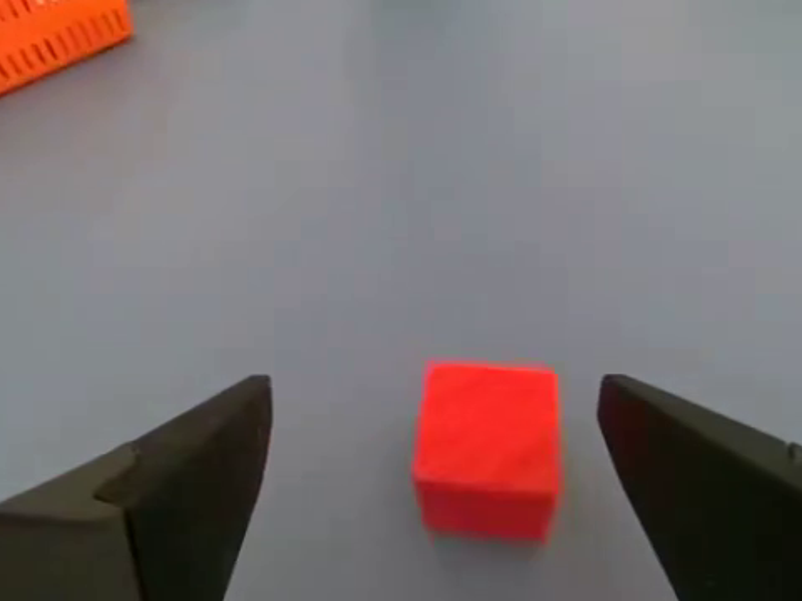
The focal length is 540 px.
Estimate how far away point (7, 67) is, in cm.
28.7
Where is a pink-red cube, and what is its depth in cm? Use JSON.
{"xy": [487, 449], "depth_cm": 11.2}
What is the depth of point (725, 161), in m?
0.198
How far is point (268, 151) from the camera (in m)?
0.235
